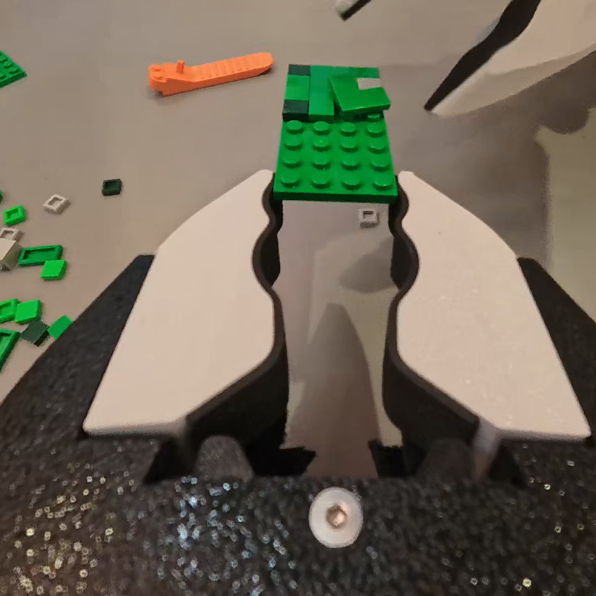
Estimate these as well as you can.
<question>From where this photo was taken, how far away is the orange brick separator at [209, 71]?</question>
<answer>Estimated at 24.7 centimeters.</answer>
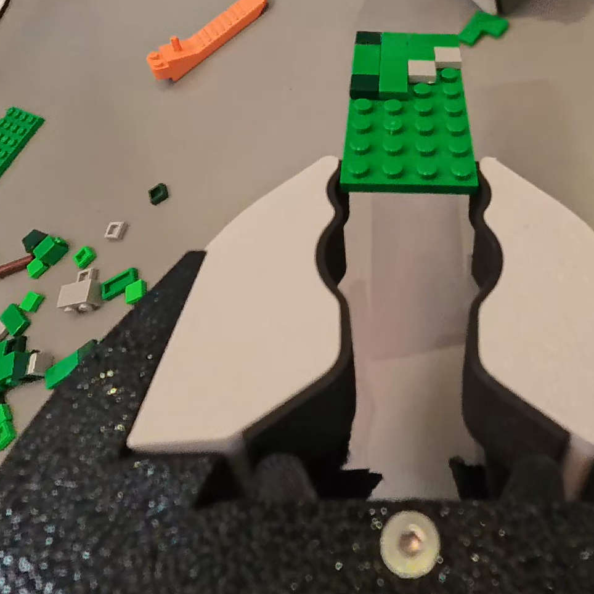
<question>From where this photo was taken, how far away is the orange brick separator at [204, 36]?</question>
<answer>Estimated at 26.1 centimeters.</answer>
